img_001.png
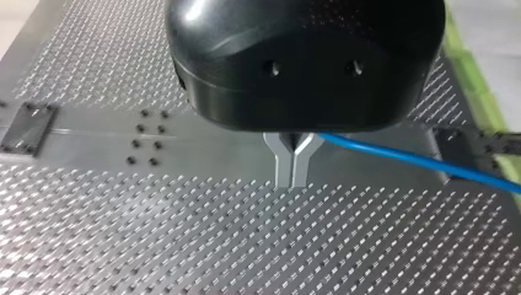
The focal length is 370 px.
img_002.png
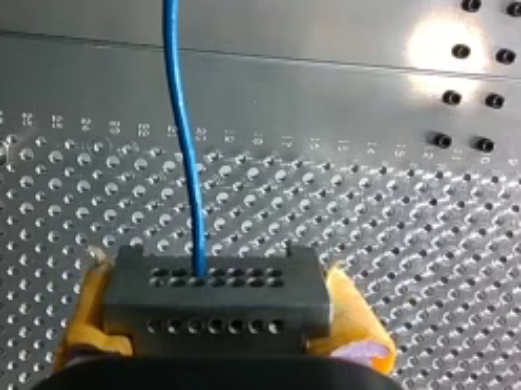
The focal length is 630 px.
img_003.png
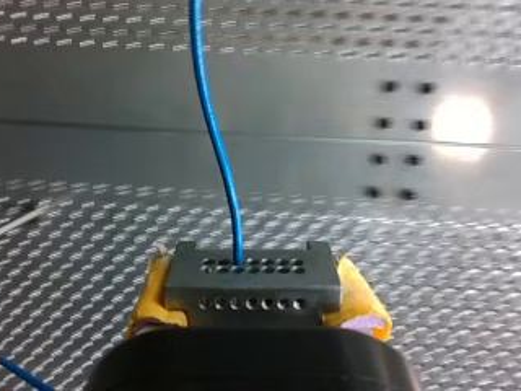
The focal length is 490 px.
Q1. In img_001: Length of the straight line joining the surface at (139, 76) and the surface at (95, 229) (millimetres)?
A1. 275 mm

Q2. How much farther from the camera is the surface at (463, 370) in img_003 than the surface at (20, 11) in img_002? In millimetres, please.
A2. 72 mm

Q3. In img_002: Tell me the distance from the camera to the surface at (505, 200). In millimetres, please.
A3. 469 mm

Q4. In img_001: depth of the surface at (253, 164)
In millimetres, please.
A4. 527 mm

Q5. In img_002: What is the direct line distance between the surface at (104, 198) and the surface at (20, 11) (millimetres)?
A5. 136 mm

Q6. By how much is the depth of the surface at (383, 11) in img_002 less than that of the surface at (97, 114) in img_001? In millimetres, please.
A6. 139 mm

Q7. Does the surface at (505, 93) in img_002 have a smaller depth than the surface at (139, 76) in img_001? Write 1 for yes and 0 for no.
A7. 1

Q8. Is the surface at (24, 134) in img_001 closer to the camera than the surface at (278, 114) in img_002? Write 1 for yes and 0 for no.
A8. 0

